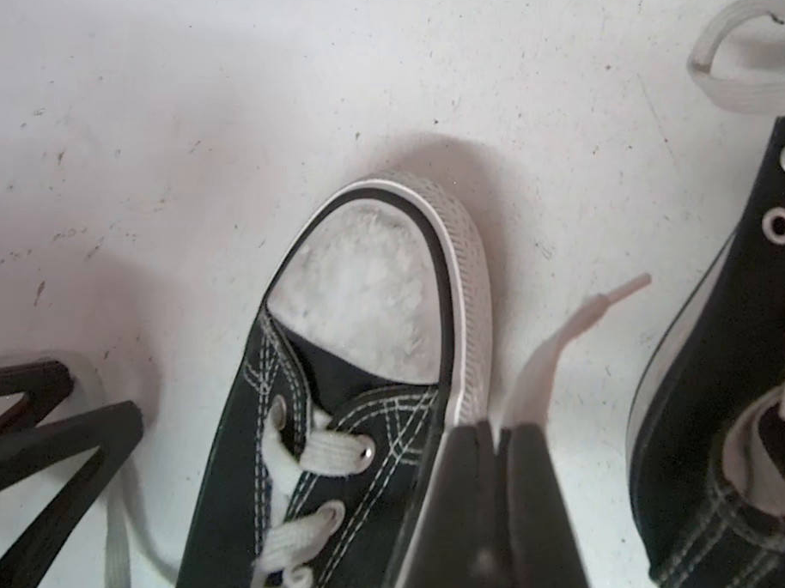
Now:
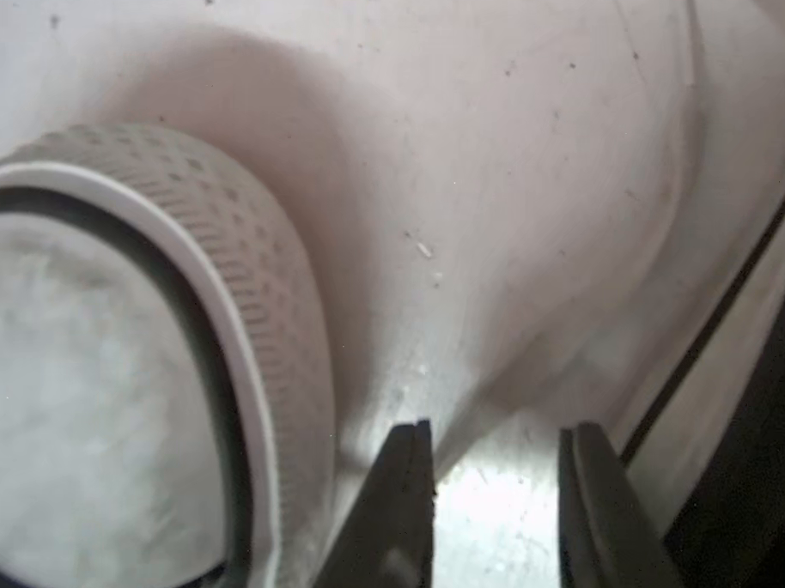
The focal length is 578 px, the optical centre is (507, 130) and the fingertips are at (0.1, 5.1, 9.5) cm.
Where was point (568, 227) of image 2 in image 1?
[630, 239]
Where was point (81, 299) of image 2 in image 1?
[389, 233]
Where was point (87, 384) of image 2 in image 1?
[389, 271]
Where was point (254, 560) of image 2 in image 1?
[452, 389]
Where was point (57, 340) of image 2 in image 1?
[377, 251]
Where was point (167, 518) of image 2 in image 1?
[416, 344]
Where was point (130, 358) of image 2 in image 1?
[408, 261]
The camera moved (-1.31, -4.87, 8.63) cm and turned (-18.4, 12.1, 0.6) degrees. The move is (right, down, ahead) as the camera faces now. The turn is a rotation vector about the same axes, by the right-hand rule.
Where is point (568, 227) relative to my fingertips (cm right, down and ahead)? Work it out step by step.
Match in image 1: (630, 239)
Lens distortion: small
Without the rotation = (630, 239) rotated by (18.4, -12.1, -0.6) degrees = (505, 50)
Shift in y = 50 - 227 = -177 px
Pixels from centre = 50 - 130 = -80 px
Depth = (focal length * move down - pixels from centre * move ahead) / shift = (578 * (-4.87) - (-80) * 8.63) / (-177) = (-2814.86 - (-690.4)) / (-177) = -2124.46 / (-177) = 12.0 cm
Right of the camera = (x - centre x) * depth / focal length = (568 - 507) * 12.0 / 578 = 1.3 cm
Down from the camera = (y - centre y) * depth / focal length = (227 - 130) * 12.0 / 578 = 2.0 cm
Offset = (right, down, depth) - fingertips = (1.3, 2.0, 12.0) - (0.1, 5.1, 9.5) = (1.2, -3.1, 2.5) cm
Between the fingers? no
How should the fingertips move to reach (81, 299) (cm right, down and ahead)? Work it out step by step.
Match in image 1: (389, 233)
Lens distortion: small
Without the rotation = (389, 233) rotated by (18.4, -12.1, -0.6) degrees = (254, 48)
Shift in y = 48 - 299 = -251 px
Pixels from centre = 48 - 130 = -82 px
Depth = (focal length * move down - pixels from centre * move ahead) / shift = (578 * (-4.87) - (-82) * 8.63) / (-251) = (-2814.86 - (-707.66)) / (-251) = -2107.2 / (-251) = 8.4 cm
Right of the camera: about -6.2 cm
Down from the camera: about 2.3 cm
Offset = (right, down, depth) - fingertips = (-6.2, 2.3, 8.4) - (0.1, 5.1, 9.5) = (-6.3, -2.8, -1.1) cm
Between the fingers? no
